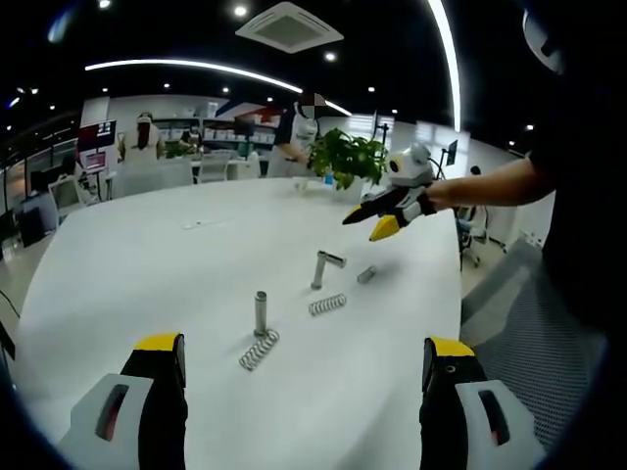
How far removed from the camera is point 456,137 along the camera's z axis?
3.450 metres

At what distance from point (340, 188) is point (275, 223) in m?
0.433

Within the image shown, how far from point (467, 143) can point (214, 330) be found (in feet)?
17.829

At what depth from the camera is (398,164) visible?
0.309m

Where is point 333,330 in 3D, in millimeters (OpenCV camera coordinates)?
(28, 104, 231)

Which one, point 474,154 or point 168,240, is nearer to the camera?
point 168,240

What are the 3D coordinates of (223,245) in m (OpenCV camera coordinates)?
(-0.174, 0.005, 0.394)

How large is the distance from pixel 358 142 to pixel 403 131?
4481mm

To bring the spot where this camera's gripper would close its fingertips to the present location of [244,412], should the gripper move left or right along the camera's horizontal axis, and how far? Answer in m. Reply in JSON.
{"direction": "left", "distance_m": 0.058}

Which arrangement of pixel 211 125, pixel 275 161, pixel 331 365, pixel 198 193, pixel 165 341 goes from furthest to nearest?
pixel 211 125 → pixel 275 161 → pixel 198 193 → pixel 331 365 → pixel 165 341

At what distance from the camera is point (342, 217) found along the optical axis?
672mm

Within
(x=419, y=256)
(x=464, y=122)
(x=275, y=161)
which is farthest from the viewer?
(x=464, y=122)

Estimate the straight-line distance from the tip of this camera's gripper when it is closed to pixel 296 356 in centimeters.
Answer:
9.6

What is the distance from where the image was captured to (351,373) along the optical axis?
17.5 cm

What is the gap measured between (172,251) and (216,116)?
17.266ft

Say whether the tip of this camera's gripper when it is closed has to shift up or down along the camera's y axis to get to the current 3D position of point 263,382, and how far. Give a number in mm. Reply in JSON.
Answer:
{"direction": "down", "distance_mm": 69}

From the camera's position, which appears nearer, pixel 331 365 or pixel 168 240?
pixel 331 365

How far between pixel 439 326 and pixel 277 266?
0.278 m

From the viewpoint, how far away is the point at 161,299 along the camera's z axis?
0.222m

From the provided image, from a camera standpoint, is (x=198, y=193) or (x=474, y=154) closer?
(x=198, y=193)

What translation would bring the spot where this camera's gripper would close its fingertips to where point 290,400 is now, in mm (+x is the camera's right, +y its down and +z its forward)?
(-20, 79, 26)

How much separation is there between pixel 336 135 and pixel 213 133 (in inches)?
181.79

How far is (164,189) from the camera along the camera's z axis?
87.8 centimetres

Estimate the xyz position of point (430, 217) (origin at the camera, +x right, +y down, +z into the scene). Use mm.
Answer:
(621, -129, 934)

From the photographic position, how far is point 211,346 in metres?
0.181

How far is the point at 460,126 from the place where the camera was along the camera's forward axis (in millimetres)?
3270

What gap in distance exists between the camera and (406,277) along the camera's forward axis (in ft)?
1.197
